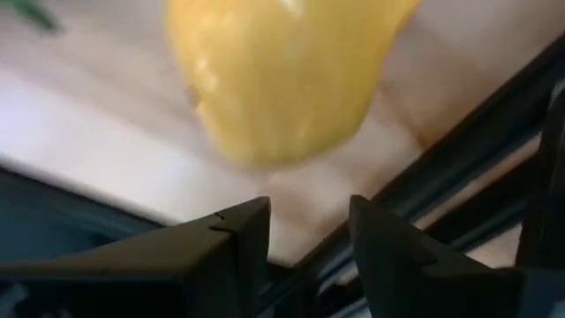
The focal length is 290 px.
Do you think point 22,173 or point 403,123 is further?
point 22,173

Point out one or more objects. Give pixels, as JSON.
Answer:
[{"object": "yellow pear", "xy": [282, 80]}]

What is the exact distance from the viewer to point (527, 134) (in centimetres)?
14.0

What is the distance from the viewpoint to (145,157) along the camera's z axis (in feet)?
0.59

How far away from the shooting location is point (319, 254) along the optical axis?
22.1 centimetres

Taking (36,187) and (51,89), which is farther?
(36,187)

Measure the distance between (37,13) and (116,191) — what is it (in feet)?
0.37

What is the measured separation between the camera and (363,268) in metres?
0.09

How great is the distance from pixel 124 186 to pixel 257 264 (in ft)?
0.51

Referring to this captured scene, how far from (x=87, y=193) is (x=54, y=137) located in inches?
1.87

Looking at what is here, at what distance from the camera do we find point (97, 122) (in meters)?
0.16

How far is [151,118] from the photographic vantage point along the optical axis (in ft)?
0.53

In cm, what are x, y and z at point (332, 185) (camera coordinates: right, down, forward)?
(3.3, 1.6, 19.0)

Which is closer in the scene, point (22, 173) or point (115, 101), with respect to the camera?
point (115, 101)

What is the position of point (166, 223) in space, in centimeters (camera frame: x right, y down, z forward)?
(-8.9, 4.8, 21.9)

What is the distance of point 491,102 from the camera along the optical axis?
0.14 meters

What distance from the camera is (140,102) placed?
6.07 inches

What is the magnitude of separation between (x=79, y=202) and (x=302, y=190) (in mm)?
156
